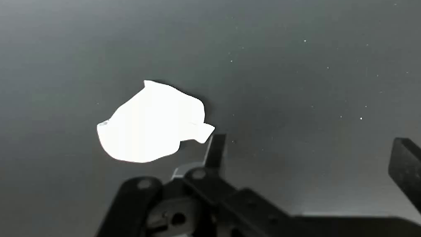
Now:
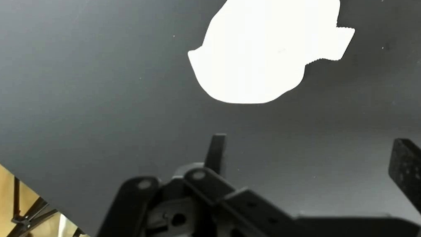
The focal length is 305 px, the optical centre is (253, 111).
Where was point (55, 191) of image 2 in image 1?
out of view
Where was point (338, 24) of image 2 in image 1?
[204, 122]
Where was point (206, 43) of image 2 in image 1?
[113, 120]
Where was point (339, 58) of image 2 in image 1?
[204, 141]
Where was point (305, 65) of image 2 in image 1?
[181, 141]
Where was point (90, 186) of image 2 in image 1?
[2, 193]
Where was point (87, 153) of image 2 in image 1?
[7, 168]
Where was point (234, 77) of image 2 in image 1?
[125, 144]
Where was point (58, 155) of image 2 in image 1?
out of view
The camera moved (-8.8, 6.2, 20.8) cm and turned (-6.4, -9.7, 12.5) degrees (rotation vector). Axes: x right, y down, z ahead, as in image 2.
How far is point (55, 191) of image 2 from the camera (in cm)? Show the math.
In image 1: out of view, so can't triangulate
Depth ~ 47.2 cm
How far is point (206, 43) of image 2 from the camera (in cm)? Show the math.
In image 1: (113, 120)
Lens distortion: small
With the camera's turn undone = (113, 120) rotated by (6.4, 9.7, -12.5) degrees = (173, 109)
Disparity in y = 109 - 43 = 66 px
Pixels from centre = 109 - 111 = -2 px
Depth = (focal length * move down - pixels from centre * move ahead) / disparity = (305 * 6.2 - (-2) * 20.8) / 66 = (1891 - (-41.6)) / 66 = 1932.6 / 66 = 29.3 cm
